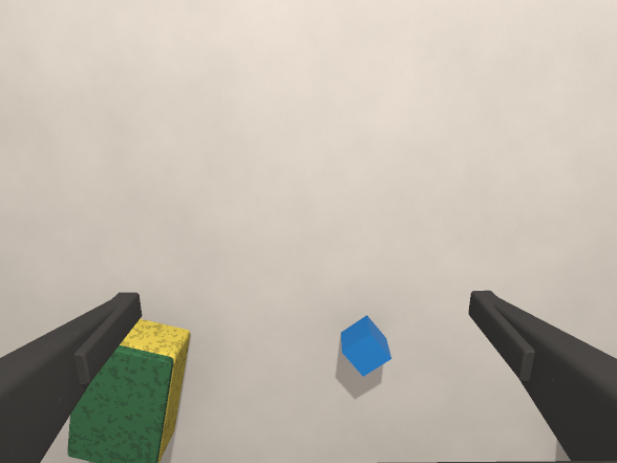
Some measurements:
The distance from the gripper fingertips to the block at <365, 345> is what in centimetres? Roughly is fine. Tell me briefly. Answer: Distance from the fingertips to the block at <365, 345>: 13 centimetres.
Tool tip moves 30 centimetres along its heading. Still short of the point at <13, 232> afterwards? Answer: Nope
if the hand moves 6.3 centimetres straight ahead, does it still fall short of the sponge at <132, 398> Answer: Yep
